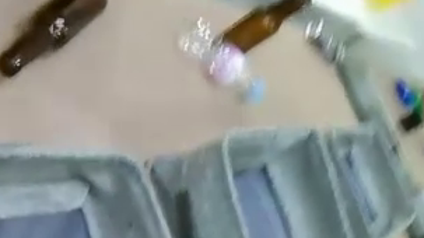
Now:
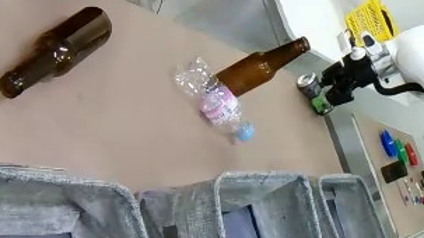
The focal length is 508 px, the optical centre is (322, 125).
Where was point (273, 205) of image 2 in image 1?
[286, 162]
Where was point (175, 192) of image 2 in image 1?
[184, 158]
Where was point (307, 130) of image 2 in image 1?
[317, 84]
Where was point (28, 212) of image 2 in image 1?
[36, 191]
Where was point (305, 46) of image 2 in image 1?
out of view
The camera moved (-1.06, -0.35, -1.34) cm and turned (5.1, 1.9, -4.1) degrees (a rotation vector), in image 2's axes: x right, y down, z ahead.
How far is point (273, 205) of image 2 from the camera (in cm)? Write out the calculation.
Match in image 1: (286, 162)
Lens distortion: small
Corrected for the turn = (286, 162) rotated by (-5.1, -1.9, 4.1) degrees = (264, 205)
Shift in x = 264 - 273 = -9 px, too small to triangulate
Estimated depth ~ 80.5 cm
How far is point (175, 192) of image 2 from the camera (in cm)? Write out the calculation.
Match in image 1: (184, 158)
Lens distortion: too large to triangulate
Estimated depth ~ 56.9 cm
